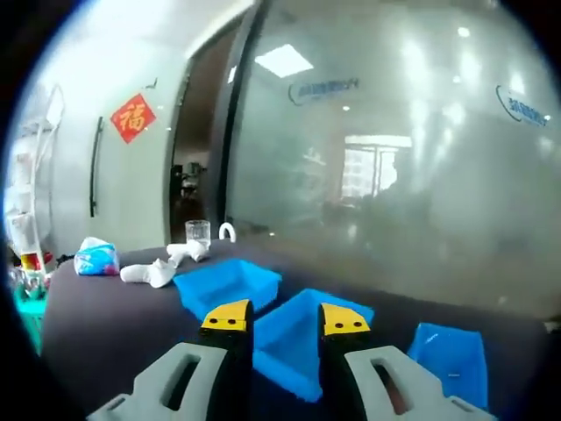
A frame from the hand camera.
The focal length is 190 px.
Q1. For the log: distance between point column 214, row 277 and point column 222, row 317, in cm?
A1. 28.0

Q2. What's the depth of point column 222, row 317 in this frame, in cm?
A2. 8.0

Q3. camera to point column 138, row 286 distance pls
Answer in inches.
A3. 10.6

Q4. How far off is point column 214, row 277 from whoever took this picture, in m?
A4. 0.328

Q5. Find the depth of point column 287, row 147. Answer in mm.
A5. 547

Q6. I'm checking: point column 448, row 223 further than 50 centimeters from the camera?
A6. No

